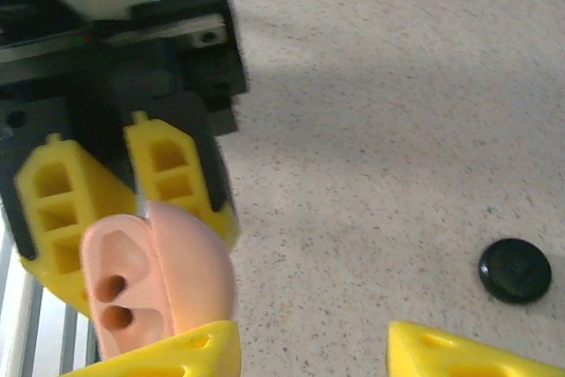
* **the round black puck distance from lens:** 29.0 centimeters
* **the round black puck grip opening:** 4.8 centimeters
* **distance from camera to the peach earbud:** 11.3 centimeters
